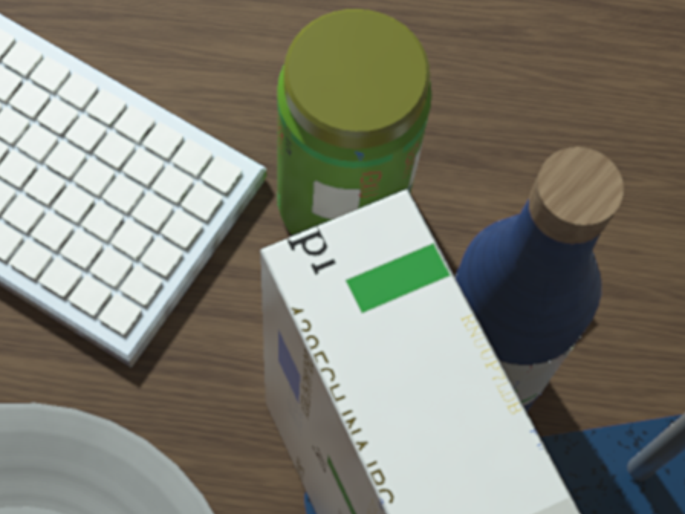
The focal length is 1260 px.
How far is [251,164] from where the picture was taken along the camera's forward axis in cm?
68.5

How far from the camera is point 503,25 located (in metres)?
0.742

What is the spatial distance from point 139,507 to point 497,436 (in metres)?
0.242

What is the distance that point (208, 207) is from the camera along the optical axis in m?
0.670

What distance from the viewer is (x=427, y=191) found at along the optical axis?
699mm

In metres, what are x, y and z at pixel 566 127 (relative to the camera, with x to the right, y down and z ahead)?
(0.126, -0.073, 0.718)

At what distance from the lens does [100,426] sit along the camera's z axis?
24.33 inches

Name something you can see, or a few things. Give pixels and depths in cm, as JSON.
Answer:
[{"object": "jar", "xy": [349, 117], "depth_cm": 55.5}, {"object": "box", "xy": [407, 429], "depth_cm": 43.5}, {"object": "bottle", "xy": [543, 268], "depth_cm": 48.0}]

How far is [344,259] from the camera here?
0.457 m

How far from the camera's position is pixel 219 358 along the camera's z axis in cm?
65.7

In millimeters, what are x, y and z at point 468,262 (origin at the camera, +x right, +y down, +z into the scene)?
(52, 2, 526)

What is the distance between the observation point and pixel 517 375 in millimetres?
556

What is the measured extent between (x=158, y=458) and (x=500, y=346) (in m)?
0.189
